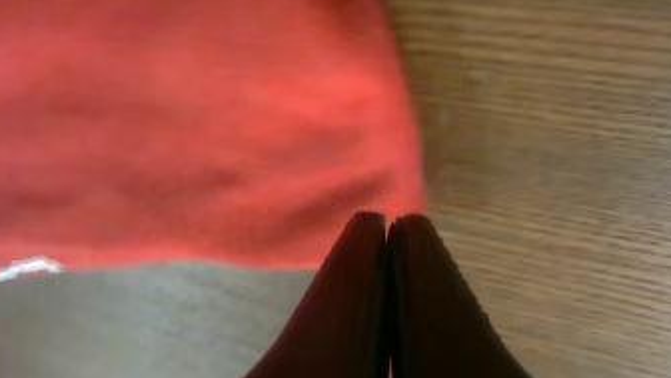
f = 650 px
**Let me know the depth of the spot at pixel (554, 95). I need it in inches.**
5.2 in

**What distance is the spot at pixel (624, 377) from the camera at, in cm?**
15.5 cm

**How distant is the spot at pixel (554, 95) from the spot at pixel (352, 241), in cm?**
6.7 cm

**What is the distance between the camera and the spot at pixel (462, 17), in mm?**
132 mm

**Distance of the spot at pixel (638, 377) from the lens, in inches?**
6.1 in

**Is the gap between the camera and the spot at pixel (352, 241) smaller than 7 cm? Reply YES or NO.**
NO

